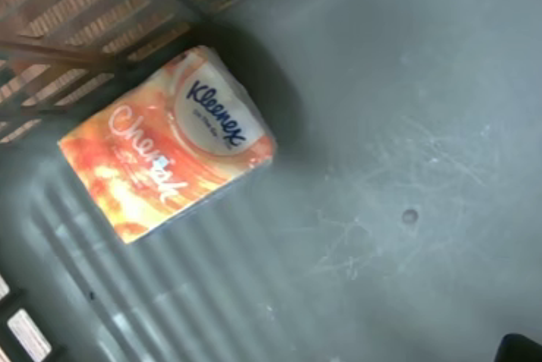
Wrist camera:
longest side of the orange box near 177,139 ... 0.073 metres
width across the orange box near 177,139 ... 0.048 metres
viewer distance to the orange box near 177,139 ... 0.181 metres
